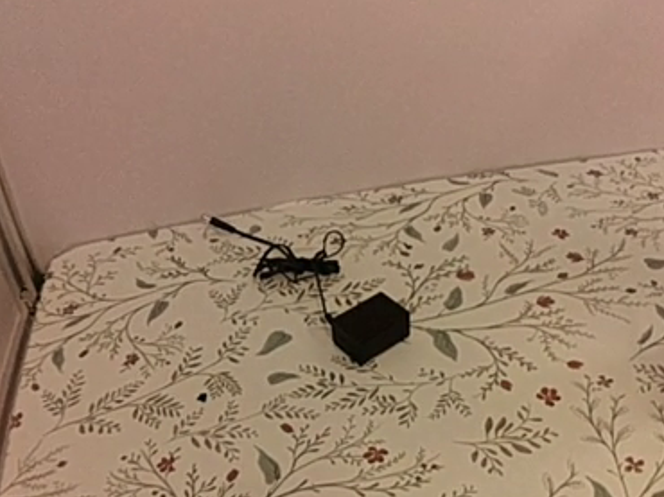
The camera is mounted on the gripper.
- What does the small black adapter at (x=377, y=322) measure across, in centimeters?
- About 4.0 cm.
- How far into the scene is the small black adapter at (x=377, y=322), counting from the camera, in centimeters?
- About 44.6 cm.
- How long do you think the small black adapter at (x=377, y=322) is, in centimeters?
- About 5.7 cm.
